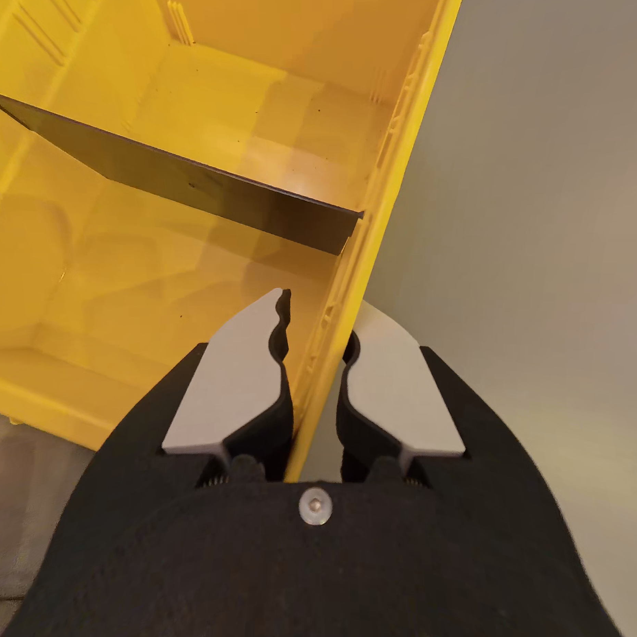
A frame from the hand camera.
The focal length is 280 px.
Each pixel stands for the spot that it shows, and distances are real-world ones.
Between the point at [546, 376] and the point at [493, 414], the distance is 164 mm.
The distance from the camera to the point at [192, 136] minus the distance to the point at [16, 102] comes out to 68 mm.
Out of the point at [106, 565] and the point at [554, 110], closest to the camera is the point at [106, 565].
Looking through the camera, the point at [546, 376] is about 190 mm away.
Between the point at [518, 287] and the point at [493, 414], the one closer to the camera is the point at [493, 414].
